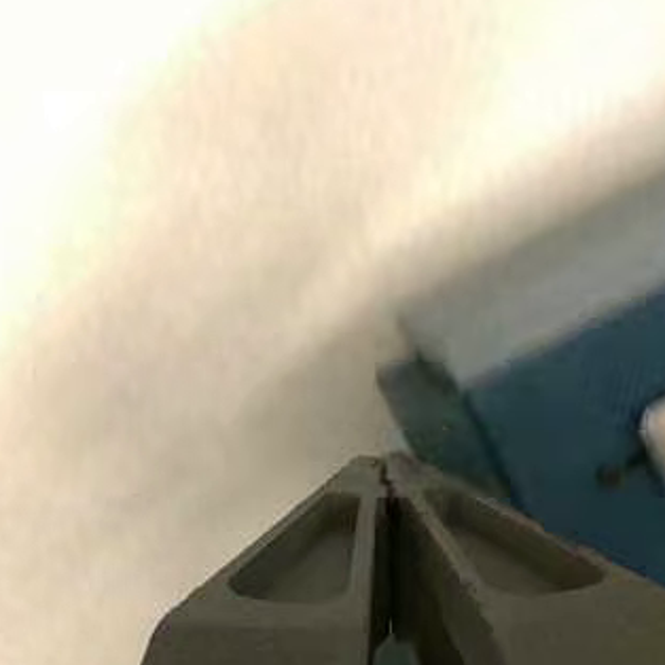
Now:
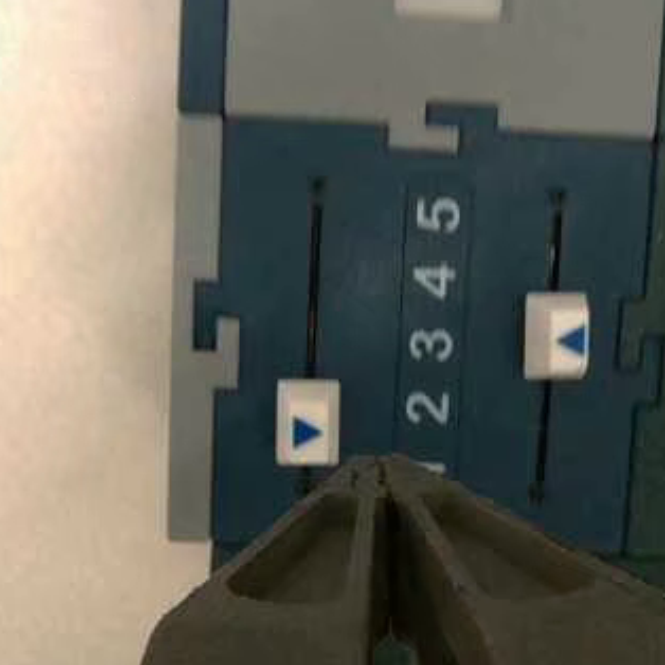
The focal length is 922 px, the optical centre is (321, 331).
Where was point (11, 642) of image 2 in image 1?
out of view
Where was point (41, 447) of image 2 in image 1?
out of view
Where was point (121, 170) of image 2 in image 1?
out of view
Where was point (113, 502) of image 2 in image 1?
out of view
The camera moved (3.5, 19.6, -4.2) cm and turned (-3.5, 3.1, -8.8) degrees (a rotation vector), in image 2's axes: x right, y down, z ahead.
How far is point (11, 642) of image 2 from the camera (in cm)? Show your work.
In image 1: out of view, so can't triangulate
Depth ~ 30.8 cm
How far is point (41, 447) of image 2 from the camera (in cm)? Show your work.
In image 1: out of view, so can't triangulate
Depth ~ 29.9 cm
